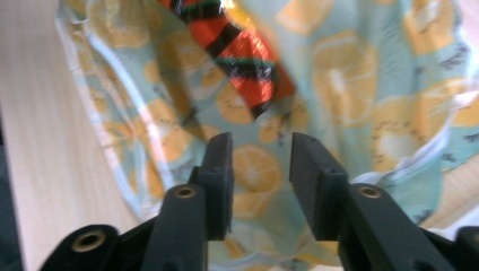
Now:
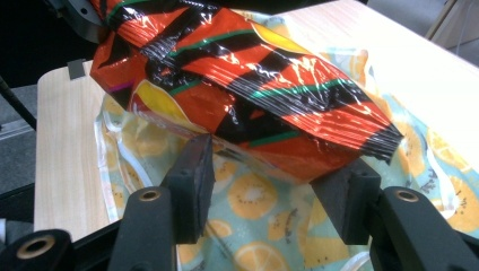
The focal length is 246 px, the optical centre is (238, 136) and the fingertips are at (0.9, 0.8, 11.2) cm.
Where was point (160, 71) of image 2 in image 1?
out of view
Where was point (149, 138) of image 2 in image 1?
[125, 26]
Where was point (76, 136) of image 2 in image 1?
[38, 42]
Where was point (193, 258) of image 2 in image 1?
[180, 155]
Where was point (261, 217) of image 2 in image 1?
[252, 121]
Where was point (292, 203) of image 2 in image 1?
[284, 108]
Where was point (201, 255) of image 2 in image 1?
[189, 154]
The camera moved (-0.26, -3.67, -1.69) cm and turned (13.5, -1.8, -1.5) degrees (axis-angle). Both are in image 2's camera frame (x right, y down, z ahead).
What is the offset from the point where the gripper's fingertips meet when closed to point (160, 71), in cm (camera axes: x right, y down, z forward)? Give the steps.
In image 1: out of view, so can't triangulate
Depth ≈ 9.2 cm
Right of the camera = (x − centre x) × depth ÷ focal length = (160 − 238) × 9.2 ÷ 246 = -2.9 cm
Down from the camera = (y − centre y) × depth ÷ focal length = (71 − 136) × 9.2 ÷ 246 = -2.4 cm
Offset = (right, down, depth) − fingertips = (-2.9, -2.4, 9.2) − (0.9, 0.8, 11.2) = (-3.8, -3.2, -2.0) cm
Between the fingers? no
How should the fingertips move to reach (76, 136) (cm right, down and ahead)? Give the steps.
In image 1: (38, 42)
Lens distortion: small
With the camera's turn undone = (38, 42) rotated by (-13.5, 1.8, 1.5) degrees = (63, 101)
Shift in y = 101 − 136 = -35 px
Pixels from centre = 101 − 136 = -35 px
Depth = (focal length × move down − pixels from centre × move ahead) ÷ shift = (246 × (-3.67) − (-35) × (-1.69)) ÷ (-35) = (-902.82 − 59.15) ÷ (-35) = -961.97 ÷ (-35) = 27.5 cm
Right of the camera ≈ -18.3 cm
Down from the camera ≈ 0.0 cm
Offset = (right, down, depth) − fingertips = (-18.3, 0.0, 27.5) − (0.9, 0.8, 11.2) = (-19.2, -0.8, 16.3) cm
Between the fingers? no
